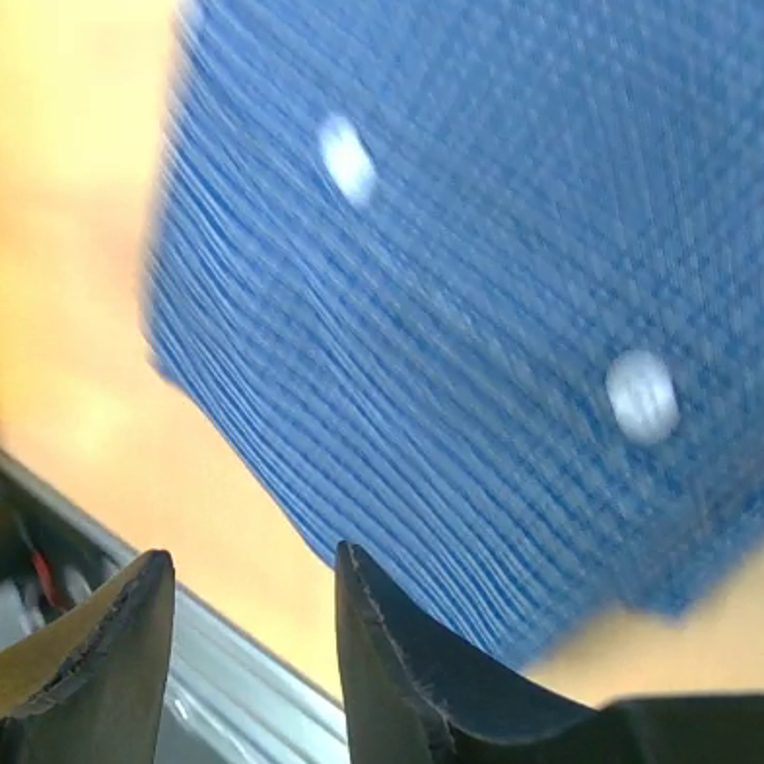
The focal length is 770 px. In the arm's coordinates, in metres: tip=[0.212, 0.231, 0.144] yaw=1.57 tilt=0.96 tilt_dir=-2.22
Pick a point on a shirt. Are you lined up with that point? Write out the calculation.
Shirt: pixel (529, 323)
Spot straight below the gripper: (474, 474)
Gap right in the picture ≈ 0.012 m
Gap up in the picture ≈ 0.040 m
Picture right, in the arm's axes = (cos(yaw), sin(yaw)) = (cos(1.57), sin(1.57)) = (0.001, 1.000)
Picture up, in the arm's axes = (-sin(yaw), cos(yaw)) = (-1.000, 0.001)
Move = gap right × picture right + gap up × picture up = 0.012 × (0.001, 1.000) + 0.040 × (-1.000, 0.001) = (-0.040, 0.012) m
Goal = tip + move = (0.212, 0.231) + (-0.040, 0.012) = (0.172, 0.243) m
Distance to move = √((-0.040)² + 0.012²) = 0.042 m
Lined up (within 0.02 m)? 0.042 ≥ 0.02, so no
